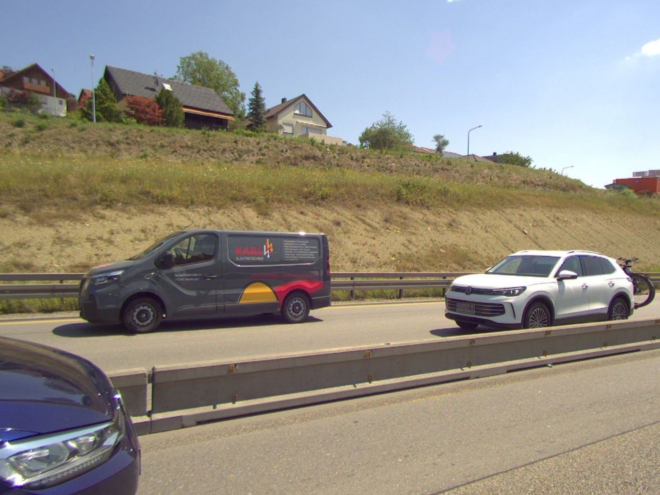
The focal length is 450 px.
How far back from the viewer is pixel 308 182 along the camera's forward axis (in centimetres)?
2468

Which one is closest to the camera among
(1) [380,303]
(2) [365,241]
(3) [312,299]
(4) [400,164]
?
(3) [312,299]

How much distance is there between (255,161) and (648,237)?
110 feet

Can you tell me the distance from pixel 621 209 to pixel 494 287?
42359 millimetres

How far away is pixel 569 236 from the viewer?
31.5 metres

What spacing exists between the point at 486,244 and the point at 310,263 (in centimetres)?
1874

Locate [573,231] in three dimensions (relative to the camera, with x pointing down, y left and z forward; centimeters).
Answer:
(-111, -1772, 3253)

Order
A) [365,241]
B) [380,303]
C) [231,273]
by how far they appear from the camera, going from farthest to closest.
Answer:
[365,241]
[380,303]
[231,273]

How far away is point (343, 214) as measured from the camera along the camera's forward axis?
908 inches

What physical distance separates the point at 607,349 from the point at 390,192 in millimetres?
20851

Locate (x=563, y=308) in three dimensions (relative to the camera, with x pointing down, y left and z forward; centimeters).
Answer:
(111, -443, 846)

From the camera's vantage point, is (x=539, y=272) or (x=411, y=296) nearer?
(x=539, y=272)

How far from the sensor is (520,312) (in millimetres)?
8273

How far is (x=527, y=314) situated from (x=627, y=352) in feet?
5.54

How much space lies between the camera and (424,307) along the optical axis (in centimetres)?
1223

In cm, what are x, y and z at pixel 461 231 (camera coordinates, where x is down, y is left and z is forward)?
(-87, -773, 2629)

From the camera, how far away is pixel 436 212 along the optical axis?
90.1ft

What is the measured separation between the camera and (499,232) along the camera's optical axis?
2807cm

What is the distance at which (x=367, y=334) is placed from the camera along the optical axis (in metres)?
7.90

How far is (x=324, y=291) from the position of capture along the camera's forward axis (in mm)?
10164

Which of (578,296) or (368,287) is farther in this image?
(368,287)

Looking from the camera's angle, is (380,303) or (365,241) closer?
(380,303)

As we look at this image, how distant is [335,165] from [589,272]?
3233 centimetres
